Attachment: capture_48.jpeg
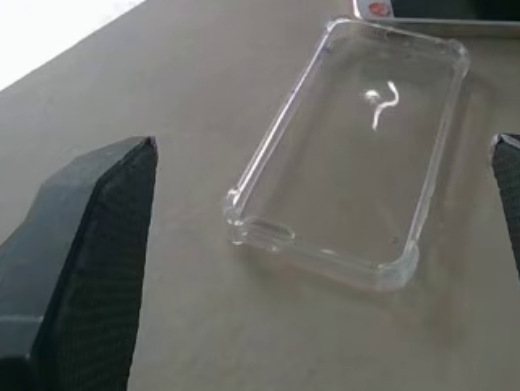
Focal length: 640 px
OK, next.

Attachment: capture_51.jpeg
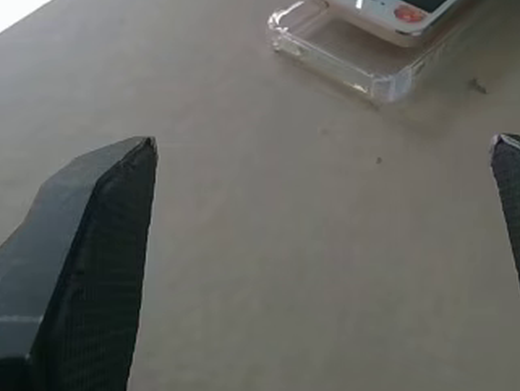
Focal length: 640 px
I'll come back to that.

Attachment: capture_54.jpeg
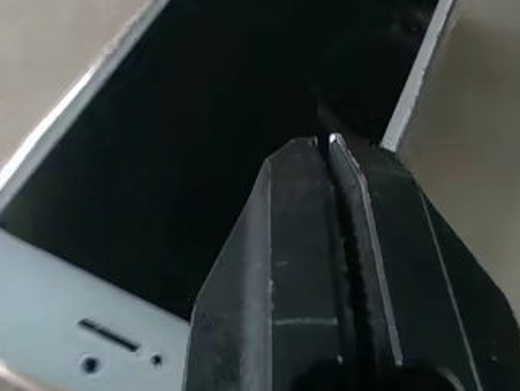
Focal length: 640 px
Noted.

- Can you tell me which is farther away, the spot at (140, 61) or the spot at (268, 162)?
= spot at (140, 61)
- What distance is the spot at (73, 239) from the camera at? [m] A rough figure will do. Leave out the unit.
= 0.10
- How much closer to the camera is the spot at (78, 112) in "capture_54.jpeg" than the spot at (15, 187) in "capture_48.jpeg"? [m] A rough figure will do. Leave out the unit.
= 0.10
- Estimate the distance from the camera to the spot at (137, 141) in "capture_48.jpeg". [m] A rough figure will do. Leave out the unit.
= 0.10
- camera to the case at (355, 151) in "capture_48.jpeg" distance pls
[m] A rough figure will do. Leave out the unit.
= 0.22
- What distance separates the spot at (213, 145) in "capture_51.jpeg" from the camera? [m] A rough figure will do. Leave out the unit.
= 0.21
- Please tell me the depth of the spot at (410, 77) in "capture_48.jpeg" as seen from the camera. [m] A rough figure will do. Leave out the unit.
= 0.25
